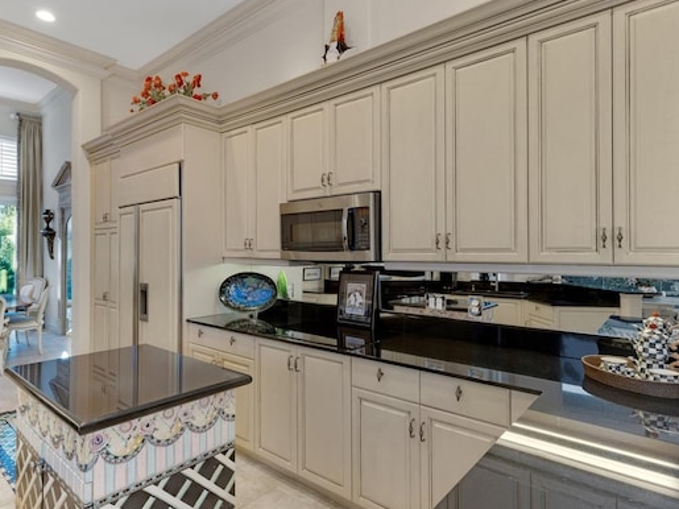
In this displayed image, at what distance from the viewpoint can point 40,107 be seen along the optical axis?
688 cm

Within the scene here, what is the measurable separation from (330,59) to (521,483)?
2748mm

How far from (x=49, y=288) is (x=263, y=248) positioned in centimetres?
501

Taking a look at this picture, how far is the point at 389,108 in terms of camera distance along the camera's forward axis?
244cm

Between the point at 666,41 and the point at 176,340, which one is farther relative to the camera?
the point at 176,340

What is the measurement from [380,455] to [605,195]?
1585mm

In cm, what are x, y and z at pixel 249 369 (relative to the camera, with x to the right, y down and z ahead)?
(-61, 77, 278)

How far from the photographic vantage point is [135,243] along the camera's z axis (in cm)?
357

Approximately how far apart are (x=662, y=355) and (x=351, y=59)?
2.09 metres

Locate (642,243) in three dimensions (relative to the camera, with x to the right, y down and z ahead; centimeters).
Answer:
(119, -5, 176)

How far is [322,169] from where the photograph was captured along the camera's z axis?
2.77m

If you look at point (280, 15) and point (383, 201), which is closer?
point (383, 201)

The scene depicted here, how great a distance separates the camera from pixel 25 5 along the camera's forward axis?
11.2ft

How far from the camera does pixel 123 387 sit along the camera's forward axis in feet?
5.01

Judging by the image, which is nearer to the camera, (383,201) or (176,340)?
(383,201)

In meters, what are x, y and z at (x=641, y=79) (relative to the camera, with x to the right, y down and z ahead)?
(1.19, -0.69, 1.74)

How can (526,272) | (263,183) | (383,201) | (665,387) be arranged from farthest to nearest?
(263,183) > (383,201) > (526,272) > (665,387)

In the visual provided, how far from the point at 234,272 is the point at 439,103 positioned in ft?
7.01

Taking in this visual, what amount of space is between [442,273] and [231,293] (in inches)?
69.0

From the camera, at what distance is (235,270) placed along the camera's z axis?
11.6 feet

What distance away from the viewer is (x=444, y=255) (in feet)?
7.42

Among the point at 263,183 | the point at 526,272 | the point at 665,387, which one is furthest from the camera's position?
the point at 263,183

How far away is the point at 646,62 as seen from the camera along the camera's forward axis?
5.67 feet
